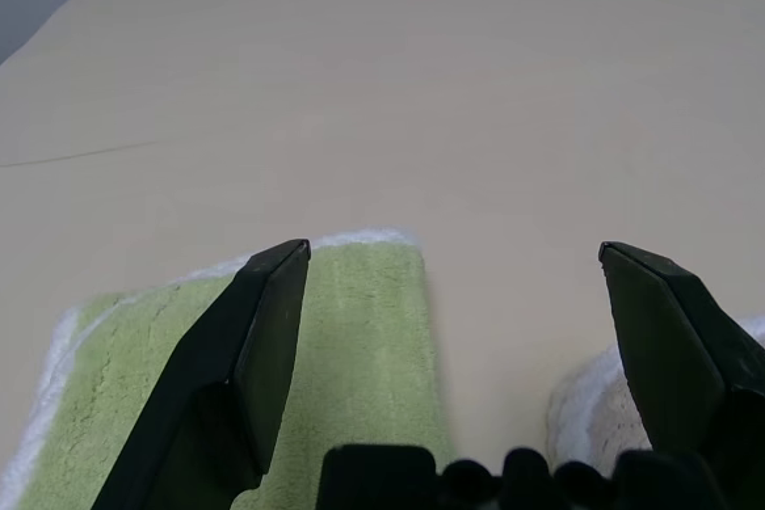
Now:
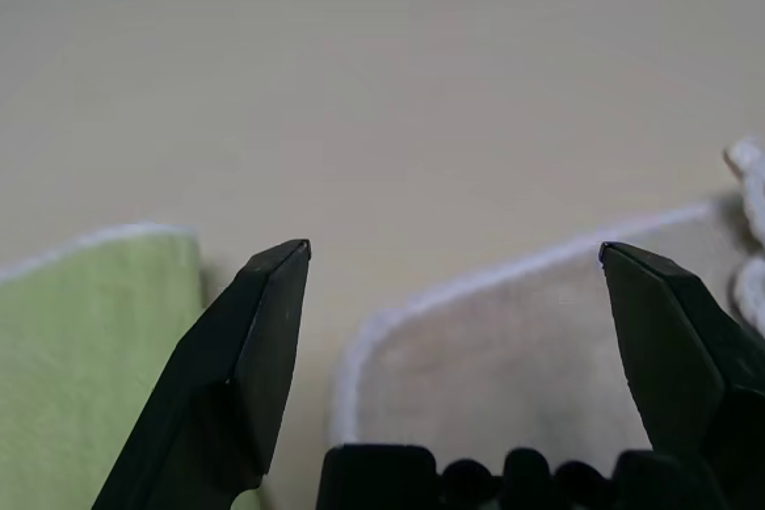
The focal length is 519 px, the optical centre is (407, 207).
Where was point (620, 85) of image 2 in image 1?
out of view
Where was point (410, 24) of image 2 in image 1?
[583, 54]
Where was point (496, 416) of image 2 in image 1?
hidden
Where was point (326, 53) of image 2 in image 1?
[499, 79]
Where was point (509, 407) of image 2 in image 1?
hidden
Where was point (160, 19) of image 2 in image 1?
[341, 39]
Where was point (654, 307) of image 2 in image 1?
on the gripper
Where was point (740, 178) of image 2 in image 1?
out of view
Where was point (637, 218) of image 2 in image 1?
out of view
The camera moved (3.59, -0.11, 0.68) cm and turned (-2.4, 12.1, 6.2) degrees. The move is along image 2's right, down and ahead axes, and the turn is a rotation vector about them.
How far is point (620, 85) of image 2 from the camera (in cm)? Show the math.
Match in image 1: out of view, so can't triangulate
Depth ≈ 34.5 cm
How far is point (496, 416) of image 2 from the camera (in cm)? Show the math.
Match in image 1: hidden, so can't triangulate
Depth ≈ 17.9 cm
